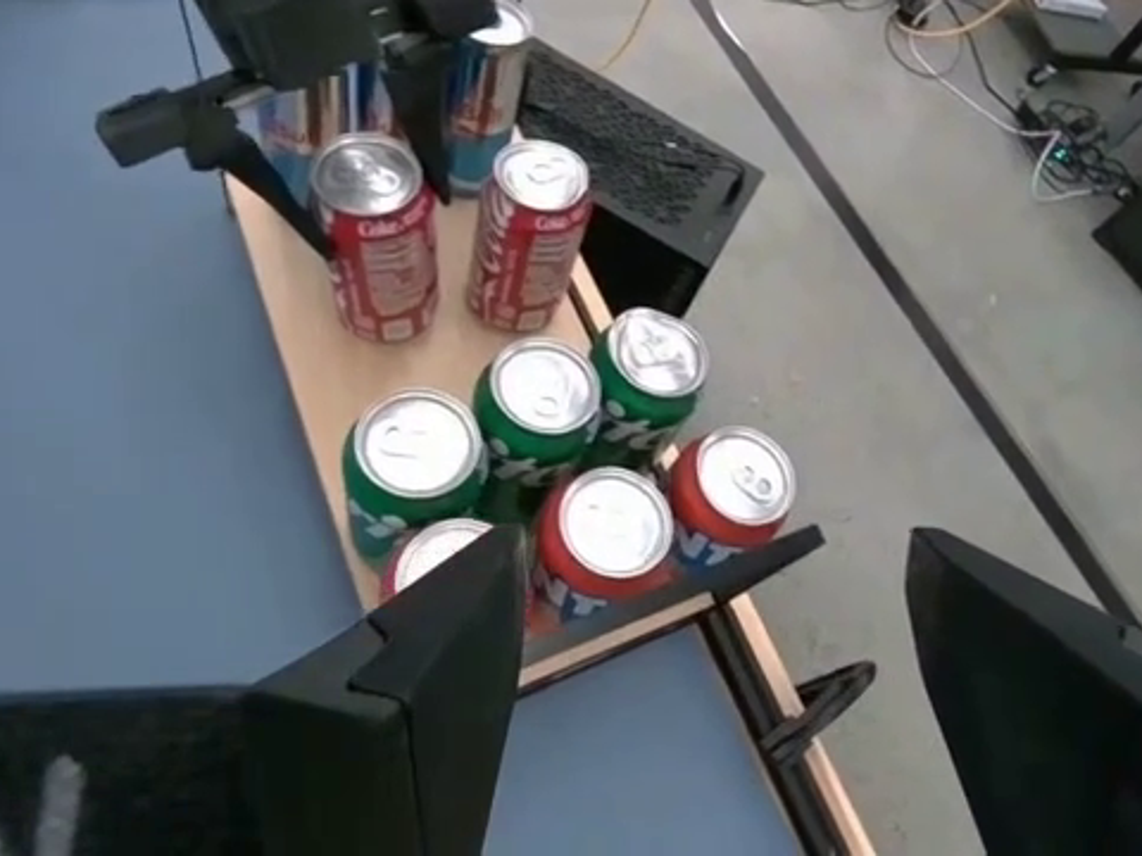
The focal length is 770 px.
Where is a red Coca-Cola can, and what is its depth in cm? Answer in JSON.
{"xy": [372, 193], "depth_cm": 40.1}
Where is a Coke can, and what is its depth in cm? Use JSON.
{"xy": [605, 519], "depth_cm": 36.0}
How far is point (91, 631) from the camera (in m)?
0.41
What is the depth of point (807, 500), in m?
1.61
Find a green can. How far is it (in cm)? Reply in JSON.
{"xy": [415, 452], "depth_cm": 34.5}
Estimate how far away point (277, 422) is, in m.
0.50
